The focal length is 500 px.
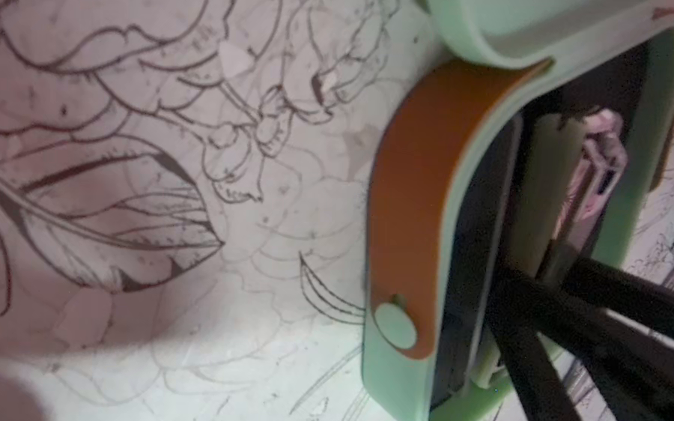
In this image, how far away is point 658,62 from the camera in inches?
6.69

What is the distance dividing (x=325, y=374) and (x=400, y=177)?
0.06m

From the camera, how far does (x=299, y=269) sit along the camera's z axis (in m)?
0.12

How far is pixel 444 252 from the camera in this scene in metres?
0.13

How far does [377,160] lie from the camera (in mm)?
129

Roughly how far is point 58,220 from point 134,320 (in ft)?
0.09

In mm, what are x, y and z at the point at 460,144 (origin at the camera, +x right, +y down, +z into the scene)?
(24, -13, 119)

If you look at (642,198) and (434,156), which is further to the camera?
(642,198)

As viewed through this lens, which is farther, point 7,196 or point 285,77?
point 285,77

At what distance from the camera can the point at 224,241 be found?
0.10 metres

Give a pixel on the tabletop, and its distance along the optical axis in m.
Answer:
(180,288), 0.100 m

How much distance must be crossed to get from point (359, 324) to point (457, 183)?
0.170 ft

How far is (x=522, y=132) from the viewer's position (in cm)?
14.1

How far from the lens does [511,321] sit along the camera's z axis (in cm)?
16.4

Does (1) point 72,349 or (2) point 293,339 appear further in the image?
(2) point 293,339

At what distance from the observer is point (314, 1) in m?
0.10

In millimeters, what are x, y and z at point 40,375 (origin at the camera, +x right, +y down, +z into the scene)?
(-54, 29, 83)

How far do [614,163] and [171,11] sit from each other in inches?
4.94
